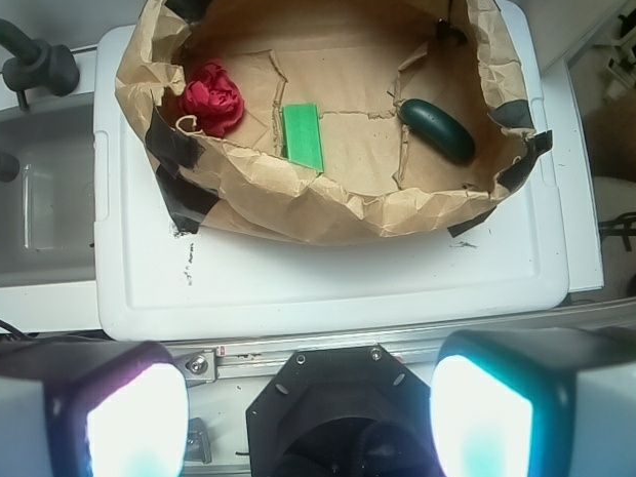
Length of the straight line joining the point at (49, 297) and the white lid @ (326, 284)? In mm, please. Digits only.
Answer: 254
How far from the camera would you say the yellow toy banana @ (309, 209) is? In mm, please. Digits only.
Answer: not in view
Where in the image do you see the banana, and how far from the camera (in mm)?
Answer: not visible
Give the pixel coordinates of the pickle.
Answer: (438, 129)
